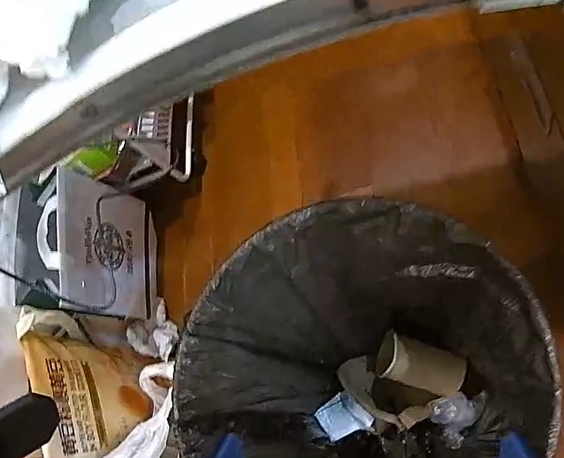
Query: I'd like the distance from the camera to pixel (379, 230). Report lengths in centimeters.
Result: Estimated at 33.2cm.
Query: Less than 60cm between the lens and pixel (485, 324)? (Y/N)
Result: Y.
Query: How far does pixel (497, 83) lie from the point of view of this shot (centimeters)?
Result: Estimated at 81.3cm.
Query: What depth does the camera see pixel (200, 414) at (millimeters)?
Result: 341mm.
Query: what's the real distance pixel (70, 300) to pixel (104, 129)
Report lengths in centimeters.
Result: Somewhere around 62.5cm.
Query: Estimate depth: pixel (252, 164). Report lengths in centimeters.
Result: Roughly 100.4cm from the viewpoint.
